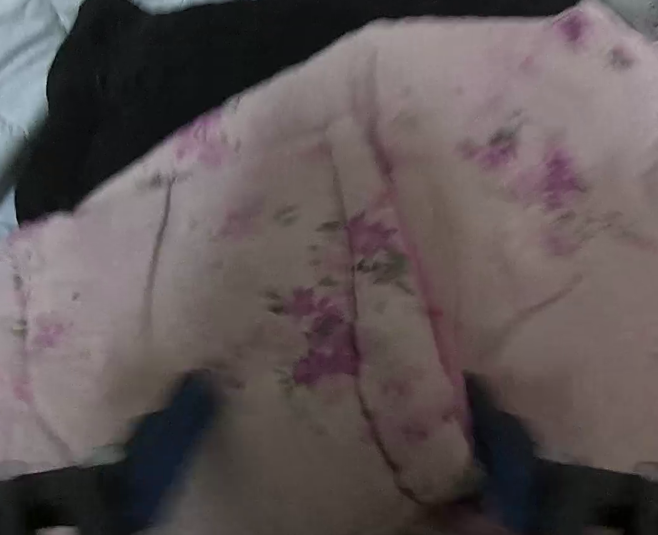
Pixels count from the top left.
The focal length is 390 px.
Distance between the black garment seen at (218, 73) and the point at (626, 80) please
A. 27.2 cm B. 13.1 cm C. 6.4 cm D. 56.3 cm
A
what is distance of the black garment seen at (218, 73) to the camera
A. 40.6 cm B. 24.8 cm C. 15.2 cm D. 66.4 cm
B
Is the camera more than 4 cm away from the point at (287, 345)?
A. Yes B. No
A
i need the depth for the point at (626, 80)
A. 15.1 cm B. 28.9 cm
A
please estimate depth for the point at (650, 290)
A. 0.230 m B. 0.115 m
B
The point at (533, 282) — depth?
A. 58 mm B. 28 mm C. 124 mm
C
